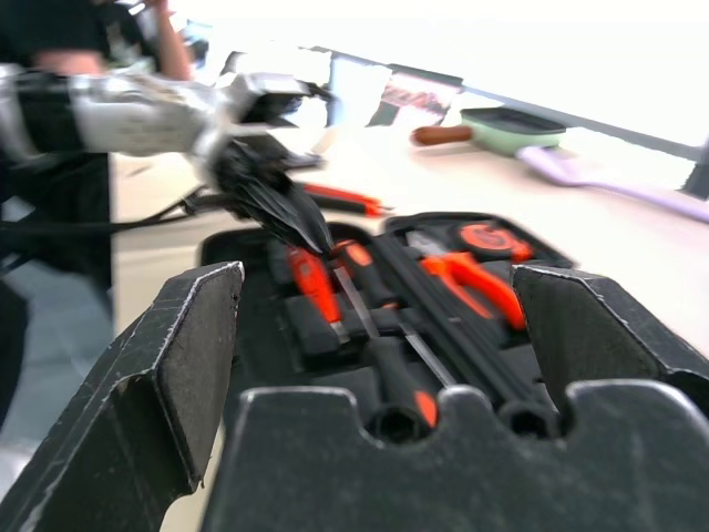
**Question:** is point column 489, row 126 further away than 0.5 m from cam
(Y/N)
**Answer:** Y

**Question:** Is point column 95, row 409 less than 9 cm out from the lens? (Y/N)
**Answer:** Y

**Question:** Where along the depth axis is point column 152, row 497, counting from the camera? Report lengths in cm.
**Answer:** Approx. 6.2 cm

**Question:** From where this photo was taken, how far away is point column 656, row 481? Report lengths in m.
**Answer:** Approx. 0.042 m

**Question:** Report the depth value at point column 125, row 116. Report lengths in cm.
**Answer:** Approx. 30.8 cm

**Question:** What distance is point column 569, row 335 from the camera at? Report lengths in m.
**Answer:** Approx. 0.080 m

